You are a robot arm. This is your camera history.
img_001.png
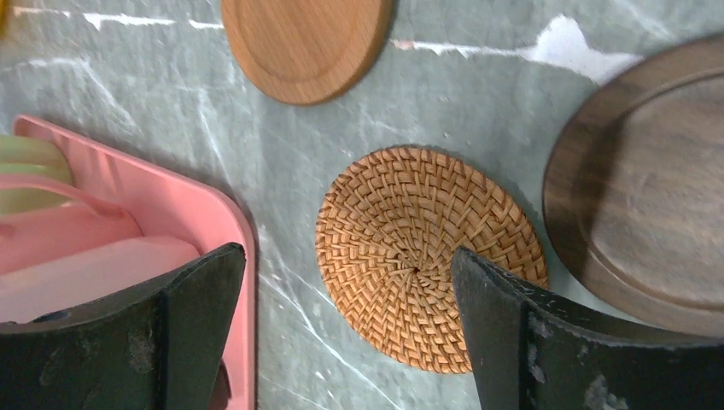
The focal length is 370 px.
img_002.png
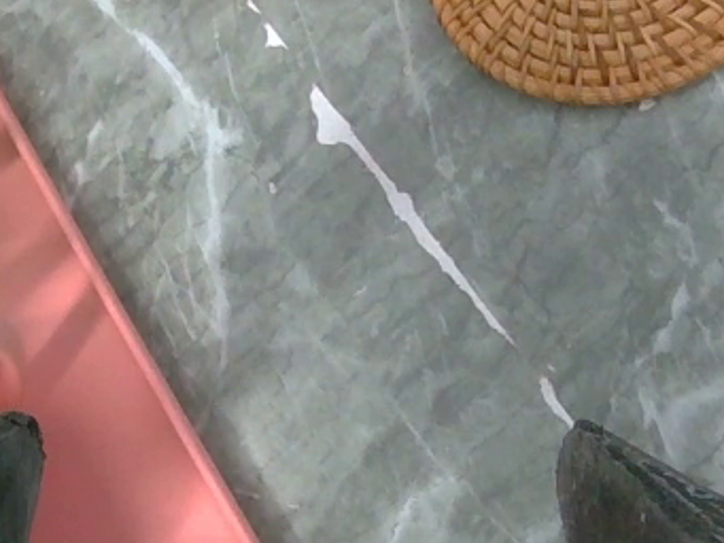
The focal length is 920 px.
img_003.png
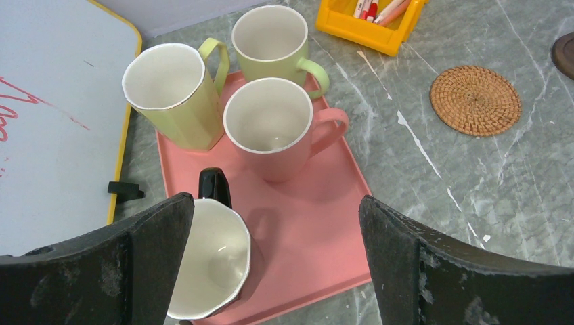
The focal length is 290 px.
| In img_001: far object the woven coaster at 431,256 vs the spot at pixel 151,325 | woven coaster at 431,256 |
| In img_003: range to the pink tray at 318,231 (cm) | 32 |
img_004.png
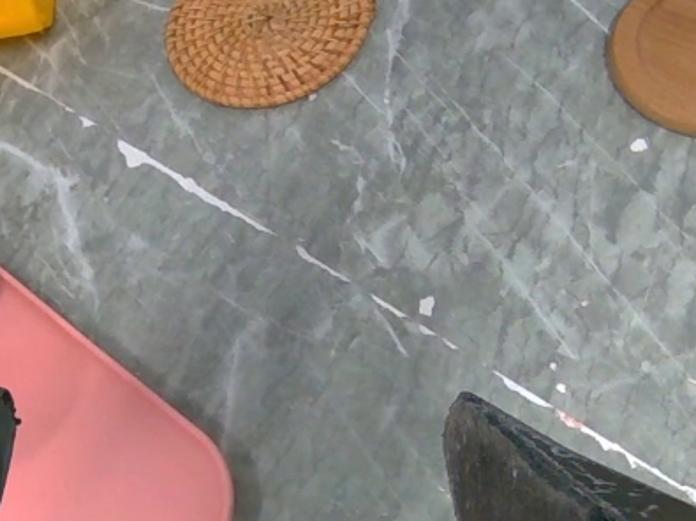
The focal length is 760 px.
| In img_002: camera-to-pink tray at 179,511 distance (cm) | 26 |
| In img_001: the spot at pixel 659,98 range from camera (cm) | 11 |
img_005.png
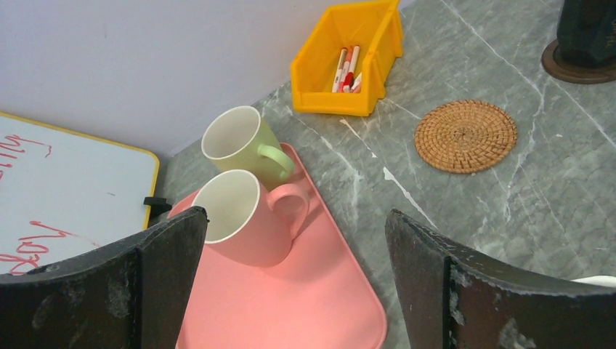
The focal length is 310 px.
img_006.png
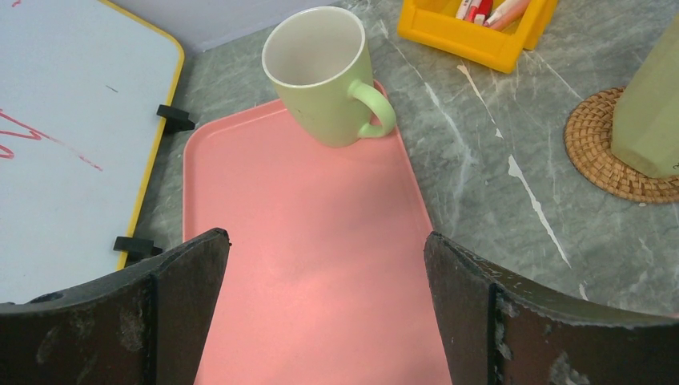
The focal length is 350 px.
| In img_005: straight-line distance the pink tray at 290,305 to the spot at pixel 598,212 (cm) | 30 |
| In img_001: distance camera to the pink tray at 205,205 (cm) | 23 |
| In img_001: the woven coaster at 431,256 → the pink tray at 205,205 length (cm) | 15 |
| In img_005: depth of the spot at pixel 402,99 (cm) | 44 |
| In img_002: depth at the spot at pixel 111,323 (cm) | 28 |
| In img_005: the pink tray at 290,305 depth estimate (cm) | 33 |
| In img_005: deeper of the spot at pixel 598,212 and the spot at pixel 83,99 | spot at pixel 83,99 |
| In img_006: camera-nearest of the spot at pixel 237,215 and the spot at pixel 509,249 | spot at pixel 509,249 |
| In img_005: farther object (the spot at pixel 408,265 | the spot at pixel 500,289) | spot at pixel 408,265 |
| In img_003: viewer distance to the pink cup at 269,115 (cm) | 32 |
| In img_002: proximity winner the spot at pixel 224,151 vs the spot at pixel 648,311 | spot at pixel 648,311 |
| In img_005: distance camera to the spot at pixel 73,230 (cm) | 40 |
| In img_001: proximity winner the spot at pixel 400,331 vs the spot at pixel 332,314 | spot at pixel 400,331 |
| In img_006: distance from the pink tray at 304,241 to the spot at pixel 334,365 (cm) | 10 |
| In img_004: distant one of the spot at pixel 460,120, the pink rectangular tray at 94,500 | spot at pixel 460,120 |
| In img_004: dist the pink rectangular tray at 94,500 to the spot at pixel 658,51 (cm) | 30 |
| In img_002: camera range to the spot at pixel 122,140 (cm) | 30 |
